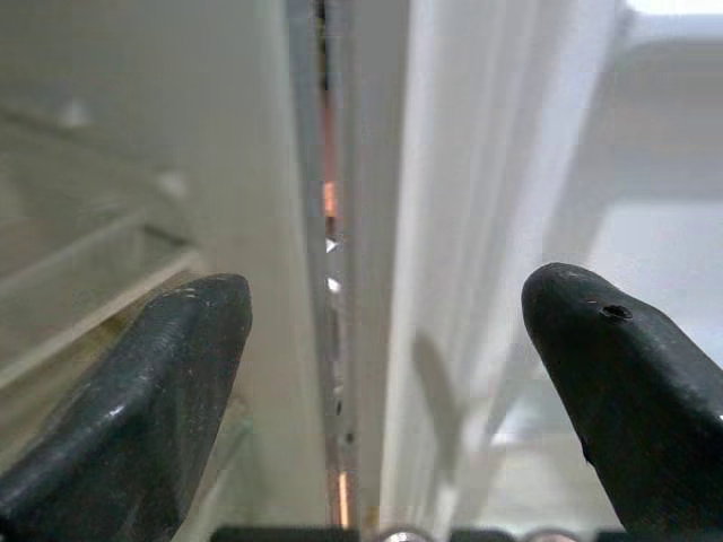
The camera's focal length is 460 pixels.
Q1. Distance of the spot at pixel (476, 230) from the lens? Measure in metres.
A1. Estimated at 0.255 metres.

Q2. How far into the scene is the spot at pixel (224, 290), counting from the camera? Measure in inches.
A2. That's 3.4 inches.

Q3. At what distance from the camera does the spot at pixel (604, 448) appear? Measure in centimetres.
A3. 7.7 centimetres, roughly.

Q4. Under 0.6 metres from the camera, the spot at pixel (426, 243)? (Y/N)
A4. Y

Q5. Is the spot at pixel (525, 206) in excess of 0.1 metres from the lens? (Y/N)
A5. Y

